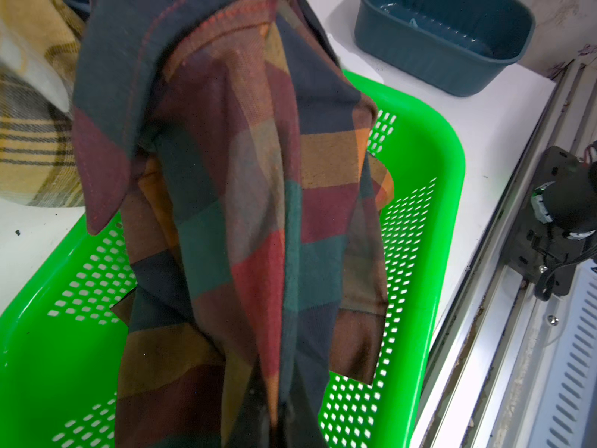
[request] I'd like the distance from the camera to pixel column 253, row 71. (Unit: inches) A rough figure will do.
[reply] 3 inches.
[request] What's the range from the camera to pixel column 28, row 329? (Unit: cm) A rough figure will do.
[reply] 15 centimetres.
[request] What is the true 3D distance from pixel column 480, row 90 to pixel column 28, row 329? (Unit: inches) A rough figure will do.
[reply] 23 inches.
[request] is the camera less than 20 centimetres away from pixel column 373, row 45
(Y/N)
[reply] N.
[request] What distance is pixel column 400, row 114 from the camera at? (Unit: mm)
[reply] 266 millimetres.
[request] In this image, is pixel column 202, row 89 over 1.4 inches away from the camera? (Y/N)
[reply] Y.
